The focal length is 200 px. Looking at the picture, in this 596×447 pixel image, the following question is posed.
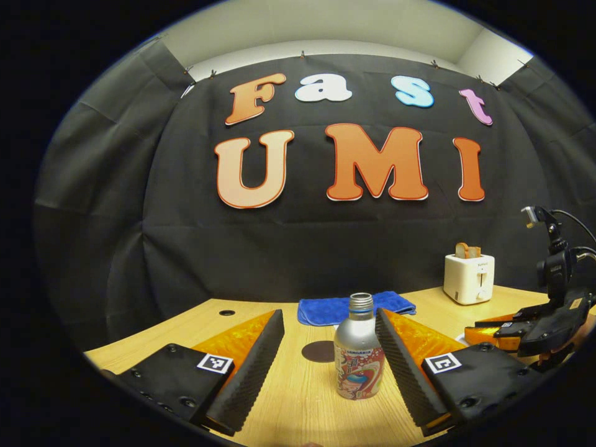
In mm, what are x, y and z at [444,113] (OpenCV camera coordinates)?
(613, -564, 559)

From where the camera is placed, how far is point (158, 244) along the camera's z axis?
2.104 feet

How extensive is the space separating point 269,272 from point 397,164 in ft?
2.024

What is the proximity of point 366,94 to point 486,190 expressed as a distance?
674 mm

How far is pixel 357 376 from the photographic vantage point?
0.165 metres

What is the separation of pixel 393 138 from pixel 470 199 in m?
0.391

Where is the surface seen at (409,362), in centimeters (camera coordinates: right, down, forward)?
(4.9, 7.4, 6.0)

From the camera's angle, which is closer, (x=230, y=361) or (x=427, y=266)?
(x=230, y=361)

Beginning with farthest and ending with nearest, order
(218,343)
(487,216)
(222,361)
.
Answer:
(487,216) > (218,343) > (222,361)

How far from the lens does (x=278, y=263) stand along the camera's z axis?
66.2cm

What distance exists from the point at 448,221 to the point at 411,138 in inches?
15.01

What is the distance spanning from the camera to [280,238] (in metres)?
0.659

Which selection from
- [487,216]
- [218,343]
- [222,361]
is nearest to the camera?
[222,361]

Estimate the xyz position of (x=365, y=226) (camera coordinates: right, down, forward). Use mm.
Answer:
(219, 12, 620)

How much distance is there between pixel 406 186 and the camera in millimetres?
589

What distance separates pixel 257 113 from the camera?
705 millimetres

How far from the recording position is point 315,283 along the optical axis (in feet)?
2.123

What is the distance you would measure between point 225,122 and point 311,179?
1.658 ft

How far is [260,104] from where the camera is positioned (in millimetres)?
707

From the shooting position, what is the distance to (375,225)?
2.016 ft

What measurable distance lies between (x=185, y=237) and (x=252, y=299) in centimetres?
37.7

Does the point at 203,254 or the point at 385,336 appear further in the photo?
the point at 203,254

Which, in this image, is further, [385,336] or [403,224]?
[403,224]
